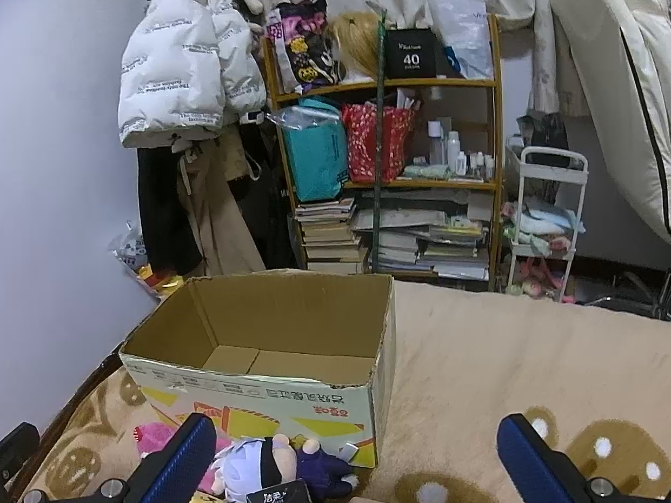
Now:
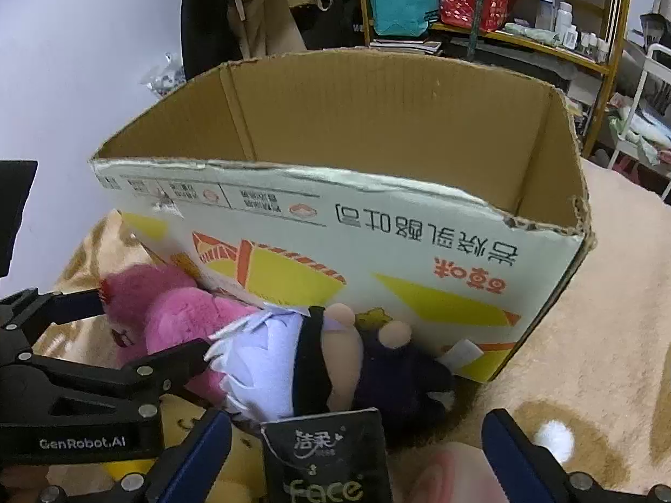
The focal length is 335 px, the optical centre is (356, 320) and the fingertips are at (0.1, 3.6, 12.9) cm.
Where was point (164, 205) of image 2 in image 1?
[176, 386]
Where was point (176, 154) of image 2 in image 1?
[168, 344]
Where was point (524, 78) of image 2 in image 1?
[375, 276]
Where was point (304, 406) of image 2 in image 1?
[268, 488]
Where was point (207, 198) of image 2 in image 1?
[206, 386]
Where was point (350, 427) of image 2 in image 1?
[289, 488]
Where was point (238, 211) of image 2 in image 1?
[222, 392]
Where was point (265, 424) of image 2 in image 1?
[248, 494]
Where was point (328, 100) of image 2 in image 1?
[260, 306]
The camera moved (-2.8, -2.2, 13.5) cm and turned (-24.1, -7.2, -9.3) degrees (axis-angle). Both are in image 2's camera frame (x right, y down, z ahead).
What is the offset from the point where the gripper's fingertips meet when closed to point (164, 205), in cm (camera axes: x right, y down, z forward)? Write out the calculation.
Match in image 1: (176, 386)
Lens distortion: too large to triangulate
Depth ~ 13.9 cm
Right of the camera ~ -9.5 cm
Down from the camera ~ -5.7 cm
From the fingertips = (right, down, depth) - fingertips = (-9.5, -5.7, 13.9) - (0.1, 3.6, 12.9) = (-9.6, -9.3, 1.0) cm
Would closing now pinch that exact spot? no
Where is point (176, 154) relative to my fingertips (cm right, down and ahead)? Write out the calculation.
Match in image 1: (168, 344)
Lens distortion: too large to triangulate
Depth ~ 19.6 cm
Right of the camera ~ -13.1 cm
Down from the camera ~ -12.1 cm
From the fingertips = (right, down, depth) - fingertips = (-13.1, -12.1, 19.6) - (0.1, 3.6, 12.9) = (-13.2, -15.7, 6.7) cm
Would closing now pinch that exact spot? no
